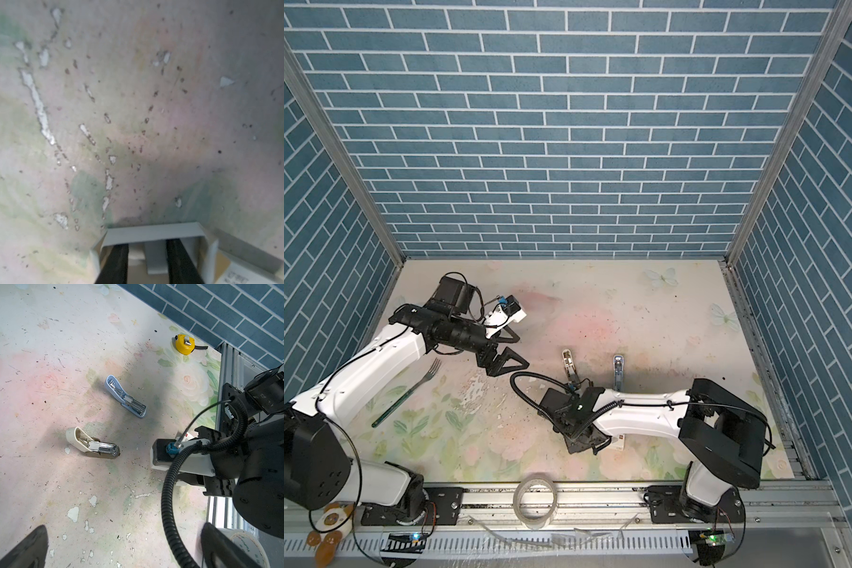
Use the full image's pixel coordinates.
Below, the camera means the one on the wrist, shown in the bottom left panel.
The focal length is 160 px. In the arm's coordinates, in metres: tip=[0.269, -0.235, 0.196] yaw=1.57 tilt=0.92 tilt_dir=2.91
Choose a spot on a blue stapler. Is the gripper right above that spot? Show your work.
Blue stapler: pixel (125, 398)
Where the gripper would land: (87, 521)
Offset right in the image ≈ 0.059 m
Offset up in the image ≈ 0.223 m
Image right, in the arm's axes = (cos(yaw), sin(yaw)) = (cos(1.57), sin(1.57)) = (0.001, 1.000)
Image up, in the arm's axes = (-sin(yaw), cos(yaw)) = (-1.000, 0.001)
Move = offset right * image right + offset up * image up = 0.059 * (0.001, 1.000) + 0.223 * (-1.000, 0.001) = (-0.223, 0.059) m
Target = tip + move = (0.269, -0.235) + (-0.223, 0.059) = (0.046, -0.176) m
Distance to move = sqrt((-0.223)^2 + 0.059^2) = 0.231 m
Lined up (within 0.02 m)? 0.231 >= 0.02, so no
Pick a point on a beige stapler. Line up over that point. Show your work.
Beige stapler: pixel (91, 444)
Where the gripper would land: (87, 521)
Offset right in the image ≈ -0.005 m, after correcting for the viewing angle (in raw pixels, the point is right of the landing spot)
Offset up in the image ≈ 0.116 m
Image right, in the arm's axes = (cos(yaw), sin(yaw)) = (cos(1.57), sin(1.57)) = (0.001, 1.000)
Image up, in the arm's axes = (-sin(yaw), cos(yaw)) = (-1.000, 0.001)
Move = offset right * image right + offset up * image up = -0.005 * (0.001, 1.000) + 0.116 * (-1.000, 0.001) = (-0.116, -0.005) m
Target = tip + move = (0.269, -0.235) + (-0.116, -0.005) = (0.153, -0.240) m
Distance to move = sqrt((-0.116)^2 + (-0.005)^2) = 0.116 m
Already lined up (within 0.02 m)? 0.116 >= 0.02, so no
